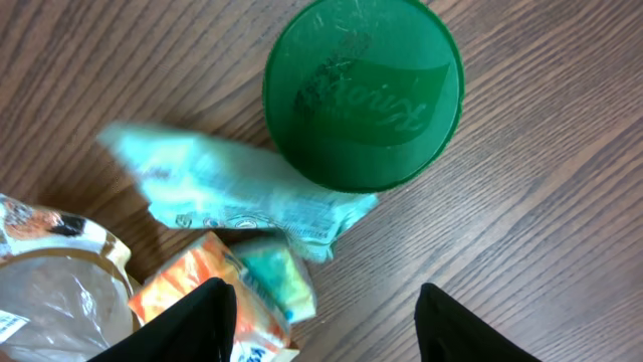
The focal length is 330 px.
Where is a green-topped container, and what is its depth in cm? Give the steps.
Pixel: (365, 78)
Edges: (263, 96), (462, 96)
Size in the image = 462 − 263 = 199 px
Real size ≈ 6.4 cm
Depth = focal length × real size / size in the image = 330 × 6.4 / 199 = 10.6 cm
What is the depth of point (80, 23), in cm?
17.3
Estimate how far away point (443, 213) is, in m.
0.21
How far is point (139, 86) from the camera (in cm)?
18.3
